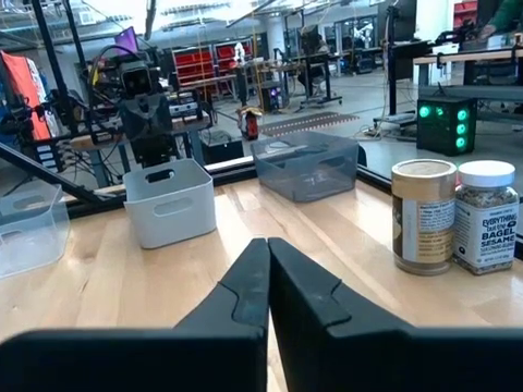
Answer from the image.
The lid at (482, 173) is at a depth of 326 mm.
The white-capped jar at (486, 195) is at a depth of 332 mm.
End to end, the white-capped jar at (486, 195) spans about 112 mm.
